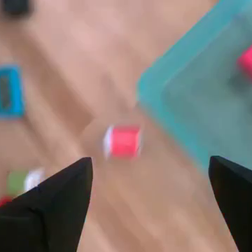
Query: hmm, the small red block at <123, 140>... left of my hand or right? Tell me briefly.
Result: The small red block at <123, 140> lies to the gripper's left.
Query: After going 8.8 centimetres forward, am I still short of the small red block at <123, 140>?
Result: Yes
